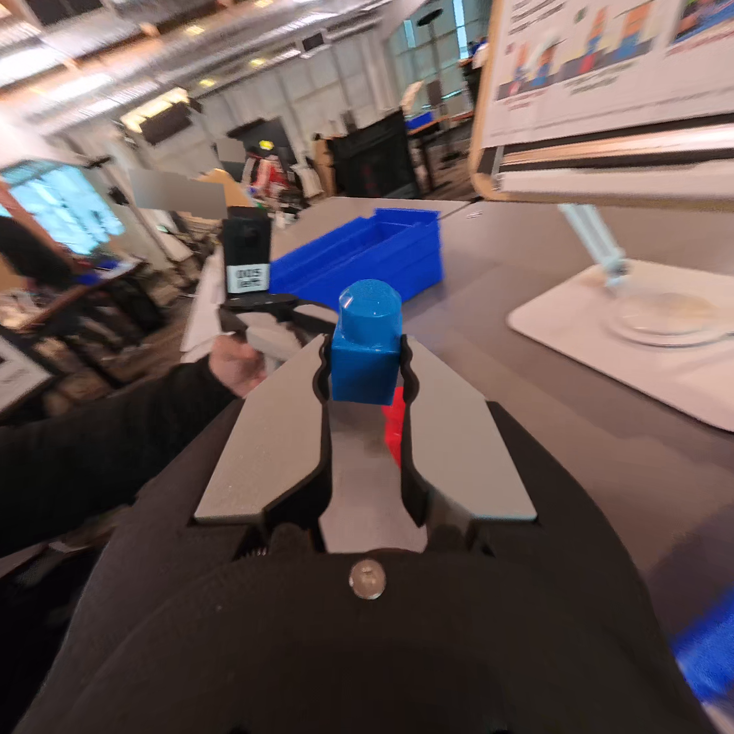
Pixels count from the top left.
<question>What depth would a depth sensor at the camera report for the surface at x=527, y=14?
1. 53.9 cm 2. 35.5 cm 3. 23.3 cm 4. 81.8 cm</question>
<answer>3</answer>
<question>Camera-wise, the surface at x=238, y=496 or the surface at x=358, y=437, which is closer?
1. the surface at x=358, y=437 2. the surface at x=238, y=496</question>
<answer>2</answer>
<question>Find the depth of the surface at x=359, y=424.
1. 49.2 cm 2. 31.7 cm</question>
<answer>2</answer>
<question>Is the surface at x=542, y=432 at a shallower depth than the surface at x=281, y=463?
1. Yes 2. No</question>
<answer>2</answer>
